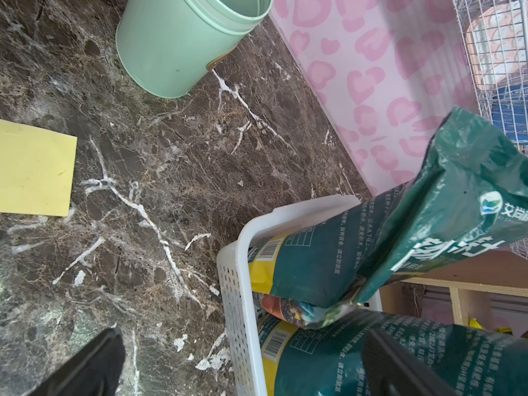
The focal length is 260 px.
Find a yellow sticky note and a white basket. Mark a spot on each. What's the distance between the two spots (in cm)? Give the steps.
Yellow sticky note: at (17, 159), depth ≈ 23.3 cm
White basket: at (290, 218), depth ≈ 29.4 cm
Gap in the image plane ≈ 26.7 cm
Depth gap = 29.4 − 23.3 = 6.1 cm
Distance = √(gap in the image plane² + depth gap²) = √(26.7² + 6.1²) = 27.4 cm
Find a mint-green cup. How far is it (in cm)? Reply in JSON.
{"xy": [181, 26], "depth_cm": 22.8}
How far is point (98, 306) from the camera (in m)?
0.26
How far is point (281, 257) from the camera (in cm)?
26.4
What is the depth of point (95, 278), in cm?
26.2
